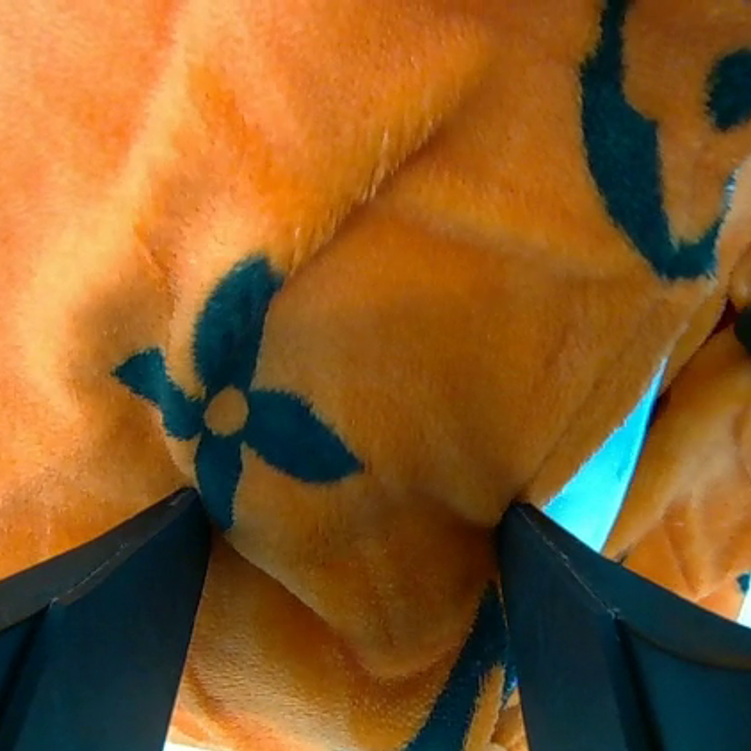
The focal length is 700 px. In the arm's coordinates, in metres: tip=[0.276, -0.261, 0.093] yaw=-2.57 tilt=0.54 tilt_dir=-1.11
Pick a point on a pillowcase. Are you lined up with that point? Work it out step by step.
Pillowcase: pixel (397, 267)
Spot straight below the gripper: (350, 511)
Error right in the image ≈ 0.008 m
Error up in the image ≈ 0.053 m
Image right, in the arm's axes = (cos(yaw), sin(yaw)) = (cos(-2.57), sin(-2.57)) = (-0.841, -0.541)
Image up, in the arm's axes = (-sin(yaw), cos(yaw)) = (0.541, -0.841)
Move = error right * image right + error up * image up = 0.008 * (-0.841, -0.541) + 0.053 * (0.541, -0.841) = (0.022, -0.049) m
Goal = tip + move = (0.276, -0.261) + (0.022, -0.049) = (0.298, -0.310) m
Distance to move = sqrt(0.022^2 + (-0.049)^2) = 0.054 m
Lined up (within 0.02 m)? 0.054 >= 0.02, so no
